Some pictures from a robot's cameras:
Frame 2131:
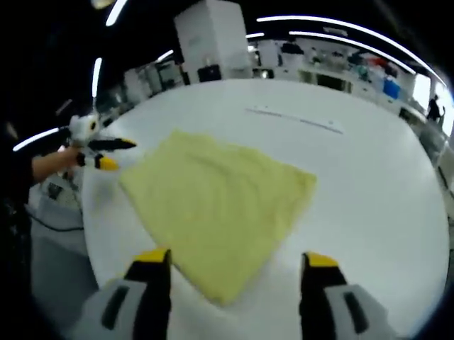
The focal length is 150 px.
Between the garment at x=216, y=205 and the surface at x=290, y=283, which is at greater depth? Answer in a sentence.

Between the garment at x=216, y=205 and the surface at x=290, y=283, the one lying at greater depth is the garment at x=216, y=205.

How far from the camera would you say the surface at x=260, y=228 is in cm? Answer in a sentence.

From the viewpoint of this photo, the surface at x=260, y=228 is 16.8 cm away.

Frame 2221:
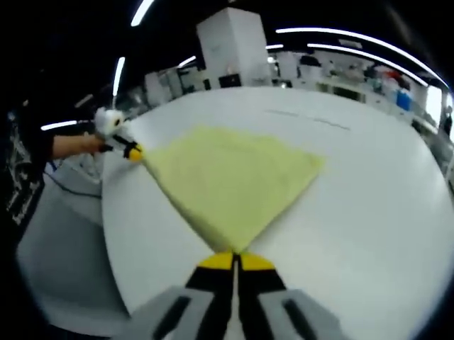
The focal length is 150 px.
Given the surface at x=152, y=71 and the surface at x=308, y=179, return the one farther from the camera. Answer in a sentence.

Of the surface at x=152, y=71 and the surface at x=308, y=179, the one with the larger depth is the surface at x=152, y=71.

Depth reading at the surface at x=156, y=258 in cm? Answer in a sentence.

The camera is separated from the surface at x=156, y=258 by 14.6 cm.

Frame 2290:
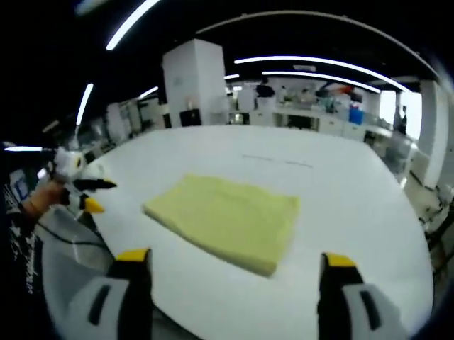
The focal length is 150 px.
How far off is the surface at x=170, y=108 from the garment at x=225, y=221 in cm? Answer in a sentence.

As the crow flies, the garment at x=225, y=221 to the surface at x=170, y=108 is 335.9 cm.

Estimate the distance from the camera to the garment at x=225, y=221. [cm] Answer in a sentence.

Seen from the camera, the garment at x=225, y=221 lies at a depth of 31.7 cm.

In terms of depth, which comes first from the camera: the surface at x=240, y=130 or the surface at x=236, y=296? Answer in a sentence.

Between the surface at x=240, y=130 and the surface at x=236, y=296, the one that comes first in depth is the surface at x=236, y=296.

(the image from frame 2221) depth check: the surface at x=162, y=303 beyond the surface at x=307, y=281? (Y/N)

N

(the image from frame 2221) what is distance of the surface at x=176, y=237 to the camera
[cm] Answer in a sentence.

The surface at x=176, y=237 lies at roughly 16.5 cm from the camera.

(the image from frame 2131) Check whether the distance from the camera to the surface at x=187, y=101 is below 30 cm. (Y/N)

N

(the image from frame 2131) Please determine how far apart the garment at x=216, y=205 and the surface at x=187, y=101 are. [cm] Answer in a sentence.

distance from the garment at x=216, y=205 to the surface at x=187, y=101 is roughly 71.5 cm

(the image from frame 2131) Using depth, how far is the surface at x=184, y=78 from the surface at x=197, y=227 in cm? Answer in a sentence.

A string stretched from the surface at x=184, y=78 to the surface at x=197, y=227 would measure 357.3 cm.

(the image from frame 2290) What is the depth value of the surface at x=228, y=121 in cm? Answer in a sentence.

The range from the camera to the surface at x=228, y=121 is 324.0 cm.

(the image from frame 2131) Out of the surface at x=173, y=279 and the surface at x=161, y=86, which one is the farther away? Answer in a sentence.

Of the surface at x=173, y=279 and the surface at x=161, y=86, the more distant from the viewpoint is the surface at x=161, y=86.

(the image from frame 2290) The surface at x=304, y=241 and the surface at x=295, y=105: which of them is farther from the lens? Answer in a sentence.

Comparing the surface at x=304, y=241 with the surface at x=295, y=105, the object at greater depth is the surface at x=295, y=105.

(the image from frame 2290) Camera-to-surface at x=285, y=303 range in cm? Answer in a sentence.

The camera sees the surface at x=285, y=303 at a depth of 15.7 cm.

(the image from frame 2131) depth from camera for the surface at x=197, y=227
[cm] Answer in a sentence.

From the look of it, the surface at x=197, y=227 is 18.6 cm from the camera.

